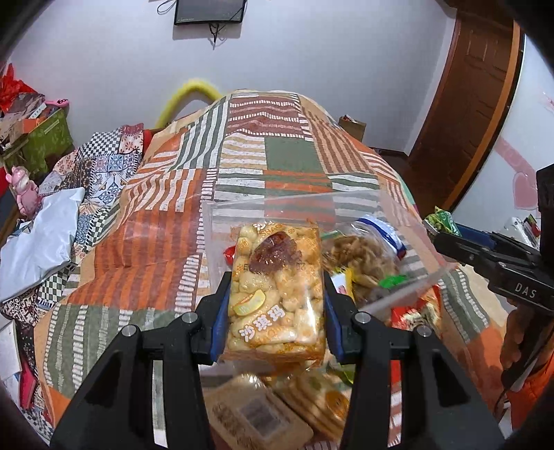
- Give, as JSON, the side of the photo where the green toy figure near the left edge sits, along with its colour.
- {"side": "left", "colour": "pink", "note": "The toy figure near the left edge is pink, not green."}
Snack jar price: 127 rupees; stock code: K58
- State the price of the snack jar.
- The snack jar costs 127 rupees.
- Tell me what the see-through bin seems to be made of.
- Clear plastic
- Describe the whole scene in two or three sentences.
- A black gripper holds a clear container of pale, biscuit-like snacks above a surface covered with striped, multicoloured fabric. Behind it is a see-through bin with several packaged items, and more packets lie in front. Another black gripper reaches in from the right, and there is a pale wall and a brown door in the background.
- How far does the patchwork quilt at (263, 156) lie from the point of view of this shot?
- 0.387 m
